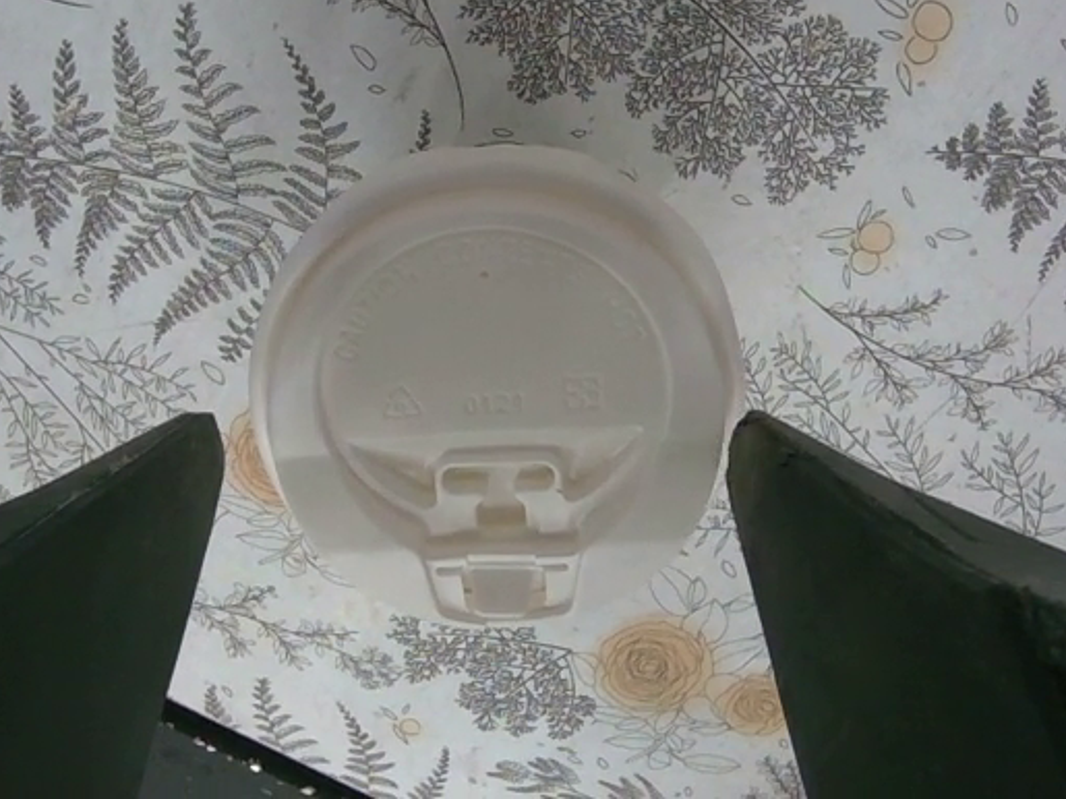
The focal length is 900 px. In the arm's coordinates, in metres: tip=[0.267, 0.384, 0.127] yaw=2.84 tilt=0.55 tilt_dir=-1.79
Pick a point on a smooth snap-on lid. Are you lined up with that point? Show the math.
Smooth snap-on lid: pixel (499, 342)
Where the gripper would land: (470, 413)
Gap right in the picture ~ 0.004 m
Gap up in the picture ~ 0.013 m
Picture right, in the arm's axes = (cos(yaw), sin(yaw)) = (cos(2.84), sin(2.84)) = (-0.955, 0.297)
Picture up, in the arm's axes = (-sin(yaw), cos(yaw)) = (-0.297, -0.955)
Move = gap right * picture right + gap up * picture up = 0.004 * (-0.955, 0.297) + 0.013 * (-0.297, -0.955) = (-0.008, -0.011) m
Target = tip + move = (0.267, 0.384) + (-0.008, -0.011) = (0.259, 0.373) m
Length of the move = sqrt((-0.008)**2 + (-0.011)**2) = 0.014 m
Lined up (within 0.02 m)? 0.014 < 0.02, so yes
